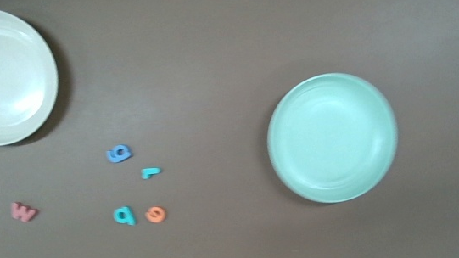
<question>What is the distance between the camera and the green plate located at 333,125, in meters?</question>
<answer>around 0.528 m</answer>
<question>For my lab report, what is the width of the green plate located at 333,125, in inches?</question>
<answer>around 7.9 in</answer>
